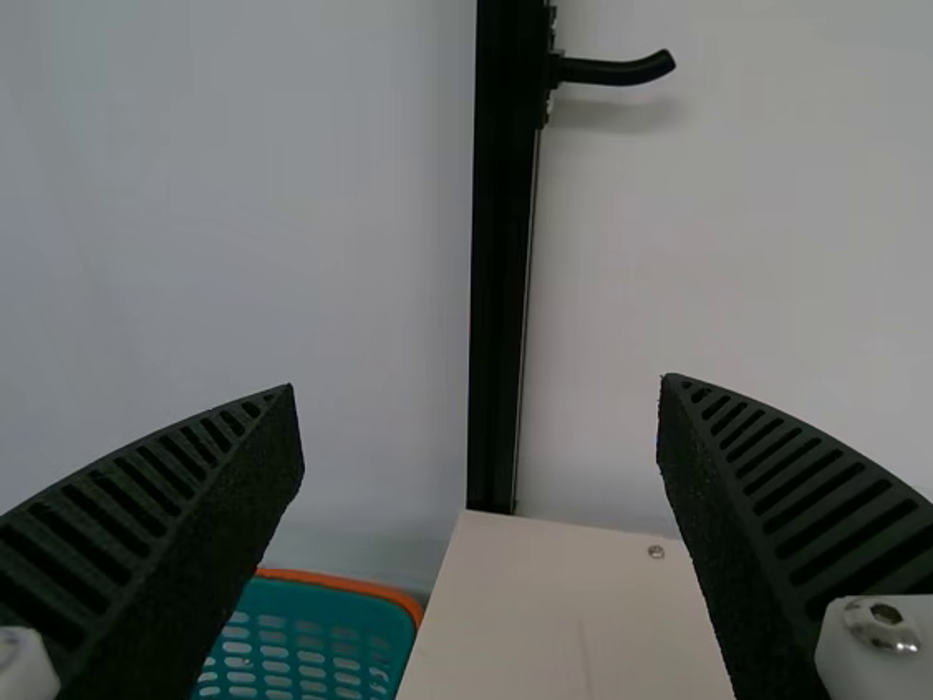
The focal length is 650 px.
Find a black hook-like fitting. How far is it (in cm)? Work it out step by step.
Location: (613, 68)
Opposite edges: (550, 72), (674, 66)
Apparent size = sqrt((674 - 550)^2 + (72 - 66)^2) = 124 px
Physical size: about 7.8 cm
Distance from the camera = focal length * physical size / apparent size = 650 * 7.8 / 124 = 40.9 cm
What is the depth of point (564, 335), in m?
0.53
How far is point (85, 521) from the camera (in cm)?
8.4
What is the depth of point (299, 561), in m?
0.68
